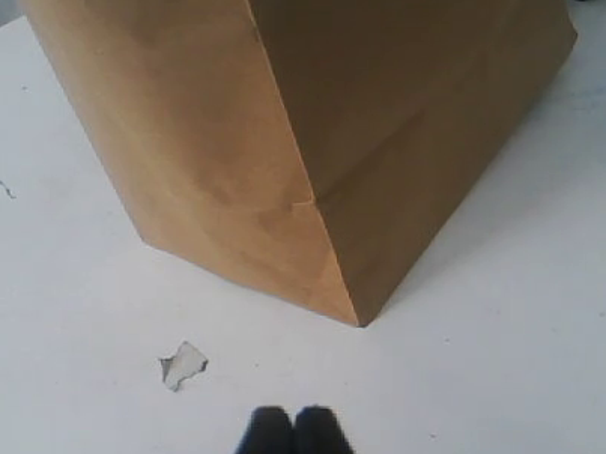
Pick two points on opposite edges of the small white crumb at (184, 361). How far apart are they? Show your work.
Real span ≈ 2.0 cm
Edge pixels: (161, 379), (199, 351)
Span in pixels = √((199 - 161)² + (379 - 351)²) = 47 px
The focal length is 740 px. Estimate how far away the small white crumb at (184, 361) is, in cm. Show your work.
Depth = focal length × real span / span in pixels = 740 × 2.0 / 47 = 31.5 cm
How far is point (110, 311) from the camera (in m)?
0.358
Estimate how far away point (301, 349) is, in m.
0.311
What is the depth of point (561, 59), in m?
0.385
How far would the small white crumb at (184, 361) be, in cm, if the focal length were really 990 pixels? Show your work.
Depth = focal length × real span / span in pixels = 990 × 2.0 / 47 = 42.1 cm
